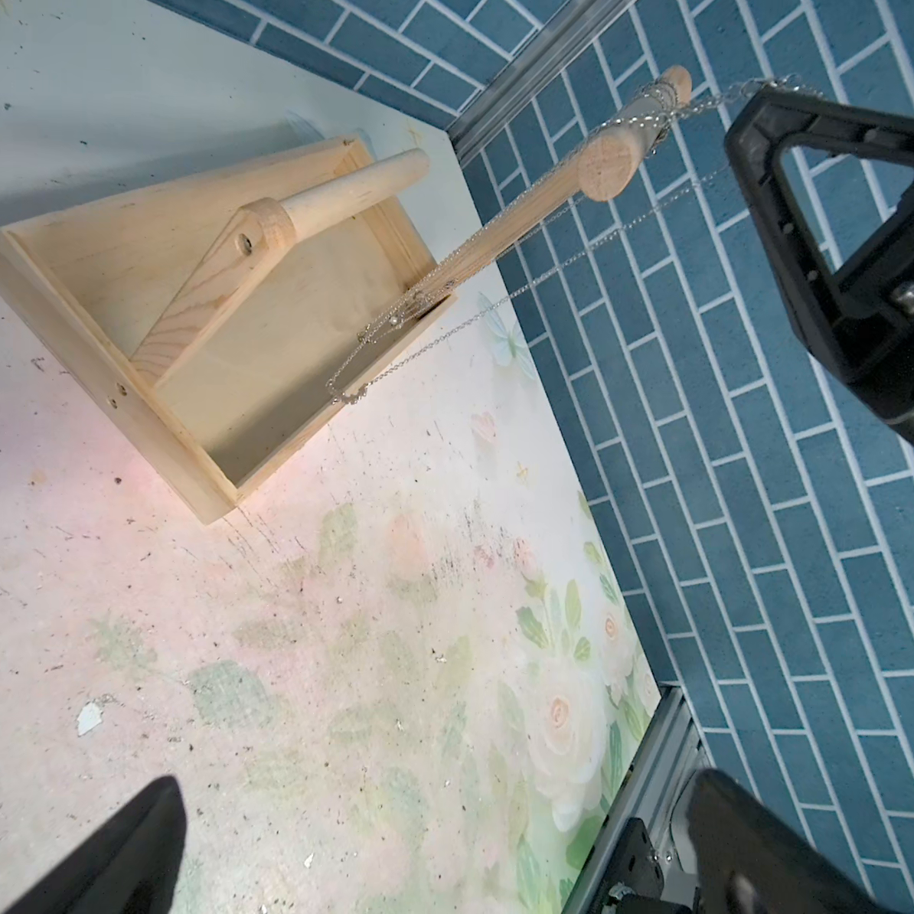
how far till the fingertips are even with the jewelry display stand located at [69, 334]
The remaining forward travel before the fingers are even with the jewelry display stand located at [69, 334] is 18.7 cm.

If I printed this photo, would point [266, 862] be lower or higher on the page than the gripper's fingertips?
Point [266, 862] is lower in the photo.

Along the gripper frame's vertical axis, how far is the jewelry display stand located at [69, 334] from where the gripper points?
The up/down offset of the jewelry display stand located at [69, 334] from the tool axis, in the tool frame, is 3.9 cm up.

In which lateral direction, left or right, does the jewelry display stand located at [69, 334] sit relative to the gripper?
With the gripper as reference, the jewelry display stand located at [69, 334] sits to the left.

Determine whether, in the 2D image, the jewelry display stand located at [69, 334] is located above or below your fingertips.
In the 2D image, the jewelry display stand located at [69, 334] is above the fingertips.

